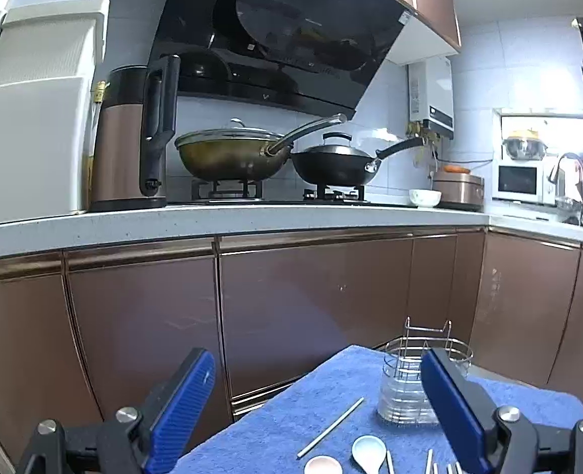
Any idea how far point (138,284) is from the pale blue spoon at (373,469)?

0.448 metres

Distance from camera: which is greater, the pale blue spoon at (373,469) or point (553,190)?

Point (553,190)

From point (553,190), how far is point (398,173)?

0.918 metres

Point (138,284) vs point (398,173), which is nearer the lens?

Point (138,284)

